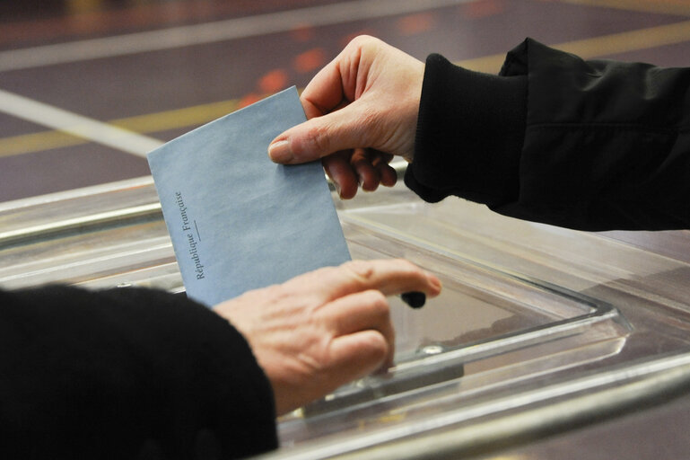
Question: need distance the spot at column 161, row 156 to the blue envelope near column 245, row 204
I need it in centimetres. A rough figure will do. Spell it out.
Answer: Six centimetres

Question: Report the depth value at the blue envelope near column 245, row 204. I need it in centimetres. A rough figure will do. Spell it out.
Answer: Sixty-five centimetres

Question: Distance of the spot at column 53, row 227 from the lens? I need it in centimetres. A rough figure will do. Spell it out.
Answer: Eighty-three centimetres

